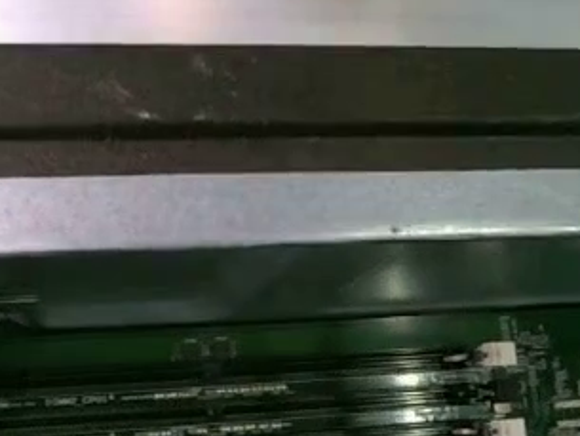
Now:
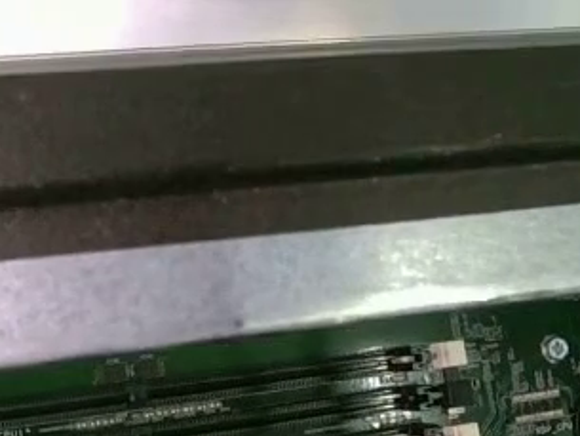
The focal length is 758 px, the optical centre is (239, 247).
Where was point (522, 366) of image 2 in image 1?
[565, 374]
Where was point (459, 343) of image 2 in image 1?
[509, 345]
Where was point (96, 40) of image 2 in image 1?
hidden
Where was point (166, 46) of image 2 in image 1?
hidden
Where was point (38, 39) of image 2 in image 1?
hidden
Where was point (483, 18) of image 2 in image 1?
hidden
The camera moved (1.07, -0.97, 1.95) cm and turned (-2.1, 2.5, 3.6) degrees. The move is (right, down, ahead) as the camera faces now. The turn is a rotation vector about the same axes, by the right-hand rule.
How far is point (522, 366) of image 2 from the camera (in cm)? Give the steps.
Match in image 1: (565, 374)
Lens distortion: small
Without the rotation = (565, 374) rotated by (2.1, -2.5, -3.6) degrees = (531, 324)
Disparity in y = 324 - 366 = -42 px
Pixels from centre = 324 - 247 = 77 px
Depth = (focal length × move down - pixels from centre × move ahead) / disparity = (758 × (-0.97) - 77 × 1.95) / (-42) = (-735.26 - 150.15) / (-42) = -885.41 / (-42) = 21.1 cm
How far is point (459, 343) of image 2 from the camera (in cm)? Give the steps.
Match in image 1: (509, 345)
Lens distortion: small
Without the rotation = (509, 345) rotated by (2.1, -2.5, -3.6) degrees = (476, 300)
Disparity in y = 300 - 343 = -43 px
Pixels from centre = 300 - 247 = 53 px
Depth = (focal length × move down - pixels from centre × move ahead) / disparity = (758 × (-0.97) - 53 × 1.95) / (-43) = (-735.26 - 103.35) / (-43) = -838.61 / (-43) = 19.5 cm
